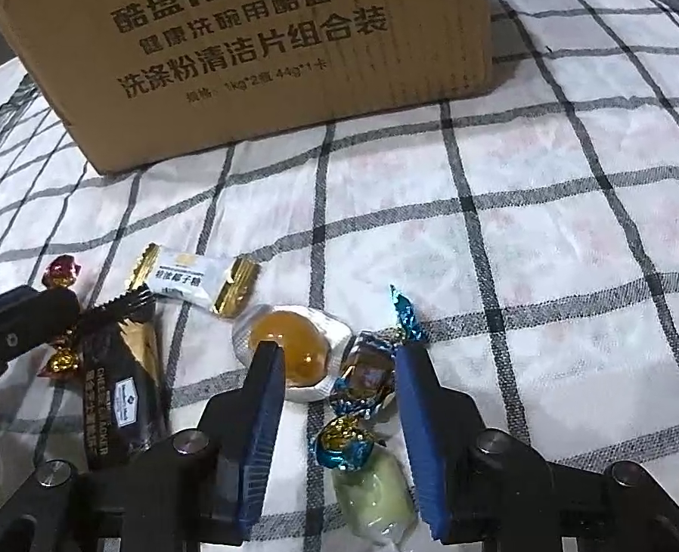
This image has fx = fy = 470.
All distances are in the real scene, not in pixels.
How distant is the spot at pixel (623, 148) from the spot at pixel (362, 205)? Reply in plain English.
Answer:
Somewhere around 121 mm.
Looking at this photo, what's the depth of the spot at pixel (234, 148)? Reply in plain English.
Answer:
240 mm from the camera.
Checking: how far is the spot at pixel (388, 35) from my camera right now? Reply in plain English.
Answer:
186 mm or so.
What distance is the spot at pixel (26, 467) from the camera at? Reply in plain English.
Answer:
Estimated at 154 mm.
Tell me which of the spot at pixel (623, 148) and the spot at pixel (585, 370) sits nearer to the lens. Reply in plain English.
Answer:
The spot at pixel (585, 370), it seems.
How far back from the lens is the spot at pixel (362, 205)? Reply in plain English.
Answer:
It's about 193 mm away.
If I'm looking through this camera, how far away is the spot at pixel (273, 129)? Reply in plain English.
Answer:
It's roughly 232 mm from the lens.
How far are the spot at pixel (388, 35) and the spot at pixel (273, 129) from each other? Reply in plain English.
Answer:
About 79 mm, straight-line.
